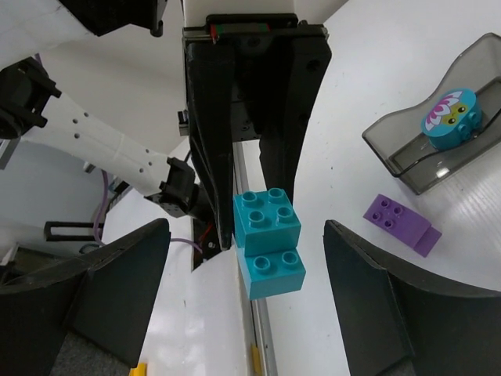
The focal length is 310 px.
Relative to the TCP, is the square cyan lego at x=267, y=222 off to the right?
Yes
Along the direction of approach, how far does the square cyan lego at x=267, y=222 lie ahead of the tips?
10 mm
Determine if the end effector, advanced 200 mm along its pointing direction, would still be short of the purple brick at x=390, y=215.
No
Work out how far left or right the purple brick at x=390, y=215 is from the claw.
Right: 140 mm
